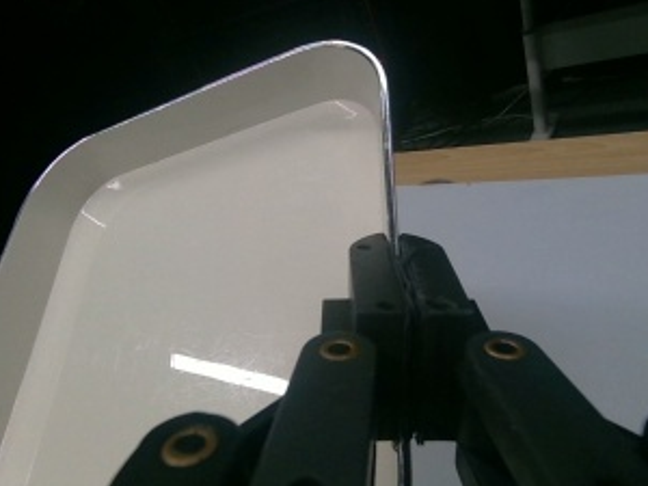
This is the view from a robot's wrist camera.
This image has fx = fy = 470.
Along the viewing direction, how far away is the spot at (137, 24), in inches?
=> The spot at (137, 24) sits about 53in away.
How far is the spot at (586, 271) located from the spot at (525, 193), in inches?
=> I get 4in.
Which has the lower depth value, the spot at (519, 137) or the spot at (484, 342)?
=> The spot at (484, 342) is closer.
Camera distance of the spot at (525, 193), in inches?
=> About 14in.
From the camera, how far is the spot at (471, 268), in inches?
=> The camera is 12in from the spot at (471, 268).
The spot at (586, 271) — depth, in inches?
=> I'd say 11in.
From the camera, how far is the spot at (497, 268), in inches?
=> I'd say 12in.
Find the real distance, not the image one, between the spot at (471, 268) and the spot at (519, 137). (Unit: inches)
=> Around 60in.
